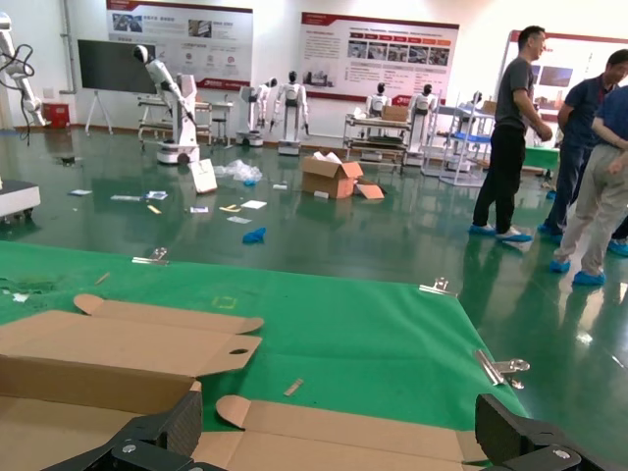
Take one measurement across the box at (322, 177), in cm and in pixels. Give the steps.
True size ≈ 60.0 cm
Edge pixels: (303, 175), (354, 181)
Size in pixels = √((354 − 303)² + (181 − 175)²) = 51 px
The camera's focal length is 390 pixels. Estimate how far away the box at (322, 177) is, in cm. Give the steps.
Depth = focal length × true size ÷ size in pixels = 390 × 60.0 ÷ 51 = 458.8 cm
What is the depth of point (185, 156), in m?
5.187
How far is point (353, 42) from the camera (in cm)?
561.8
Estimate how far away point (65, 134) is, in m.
6.245
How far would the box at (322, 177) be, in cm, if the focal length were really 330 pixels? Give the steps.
Depth = focal length × true size ÷ size in pixels = 330 × 60.0 ÷ 51 = 388.2 cm
